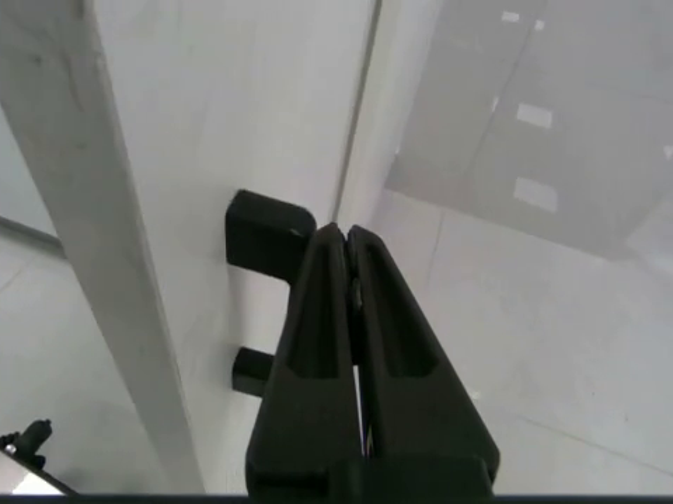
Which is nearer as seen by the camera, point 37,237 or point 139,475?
point 139,475

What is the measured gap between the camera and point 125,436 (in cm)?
70.5

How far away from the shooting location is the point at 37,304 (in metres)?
0.828

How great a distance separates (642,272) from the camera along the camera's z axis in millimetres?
1109

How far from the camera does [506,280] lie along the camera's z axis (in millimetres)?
1042

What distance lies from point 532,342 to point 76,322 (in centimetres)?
88.8

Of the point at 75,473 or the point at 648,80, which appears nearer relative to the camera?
the point at 75,473

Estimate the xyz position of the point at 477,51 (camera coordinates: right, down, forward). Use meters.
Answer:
(0.286, -0.412, 0.945)

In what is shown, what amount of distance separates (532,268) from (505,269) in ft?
0.219

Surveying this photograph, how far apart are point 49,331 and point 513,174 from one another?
1056mm

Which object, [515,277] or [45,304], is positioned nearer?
[45,304]

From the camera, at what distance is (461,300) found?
3.255ft

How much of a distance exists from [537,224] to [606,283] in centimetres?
20.4

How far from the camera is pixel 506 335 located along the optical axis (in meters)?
0.945

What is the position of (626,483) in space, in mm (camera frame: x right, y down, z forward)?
(480, 387, 776)

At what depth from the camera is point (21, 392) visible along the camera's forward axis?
0.723 m

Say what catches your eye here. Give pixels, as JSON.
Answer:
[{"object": "handle", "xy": [267, 230]}]

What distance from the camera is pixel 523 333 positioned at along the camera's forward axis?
3.127 feet
